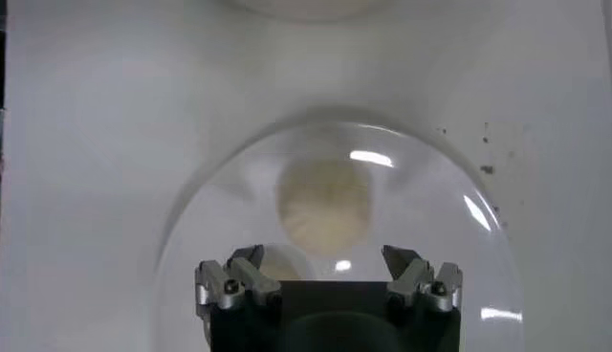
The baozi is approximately 0.082 meters in width.
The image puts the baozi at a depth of 0.269 meters.
